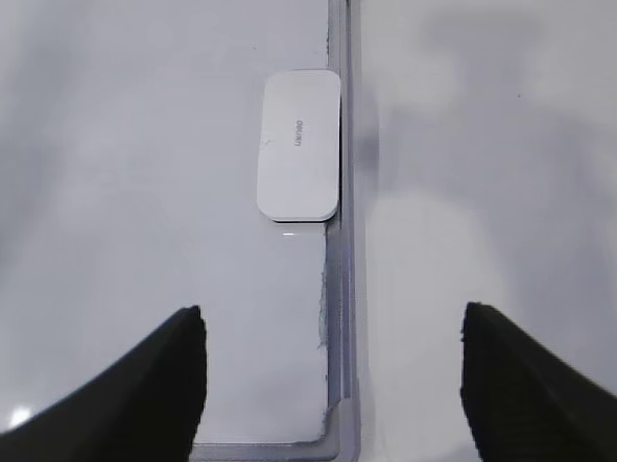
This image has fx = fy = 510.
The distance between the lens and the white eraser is 0.385 m.
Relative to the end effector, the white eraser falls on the left.
